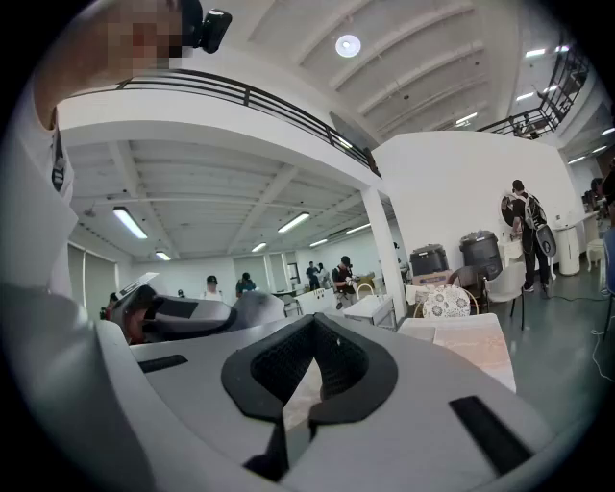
**Question:** Tell me how much more distant point (423, 145) is than point (288, 174).
**Answer:** ~0.51 metres

**Question:** Tell me how far into the scene point (258, 275) sits, measured from the camera.
**Answer:** ~5.19 metres

**Question:** depth from camera for point (394, 274)
**Answer:** ~2.13 metres

**Question:** What is the true 3D distance from point (182, 249) to point (288, 174)?
**Answer:** ~4.40 metres

**Question:** Point (182, 249) vs point (253, 185): how much deeper into the scene is the first?
**Answer:** ~1.62 metres

**Question:** Need depth of point (348, 159) from the camera.
**Answer:** ~2.01 metres

